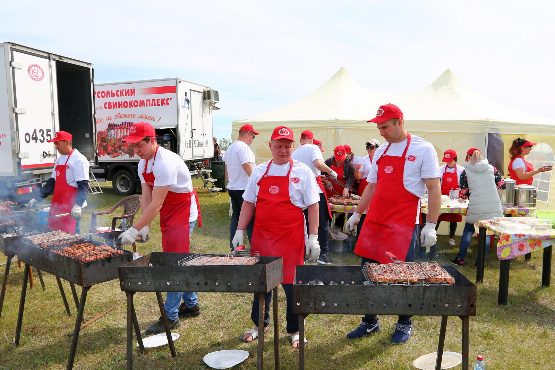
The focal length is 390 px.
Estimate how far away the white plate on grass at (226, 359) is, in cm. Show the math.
Endpoints: (203, 359), (248, 356)
Physical span ≈ 37.2 cm
Apparent span = √((248 - 203)² + (359 - 356)²) = 45 px
Distance = focal length × physical span / apparent span = 390 × 37.2 / 45 = 322.4 cm
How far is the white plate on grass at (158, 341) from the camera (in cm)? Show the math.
Endpoints: (143, 343), (179, 336)
Physical span ≈ 33.3 cm
Apparent span = √((179 - 143)² + (343 - 336)²) = 37 px
Distance = focal length × physical span / apparent span = 390 × 33.3 / 37 = 351.0 cm
